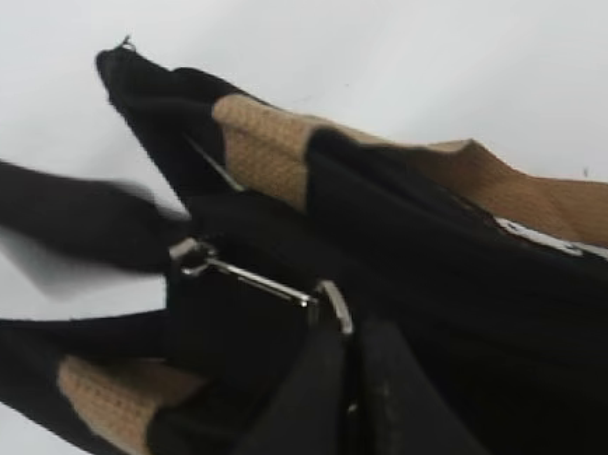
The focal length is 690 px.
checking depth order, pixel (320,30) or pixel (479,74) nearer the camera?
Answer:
Of pixel (320,30) and pixel (479,74), the one in front from the camera's view is pixel (479,74).
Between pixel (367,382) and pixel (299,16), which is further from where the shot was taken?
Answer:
For pixel (299,16) versus pixel (367,382), the deeper object is pixel (299,16).
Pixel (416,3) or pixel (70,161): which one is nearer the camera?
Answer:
For pixel (416,3) versus pixel (70,161), closer to the camera is pixel (416,3).
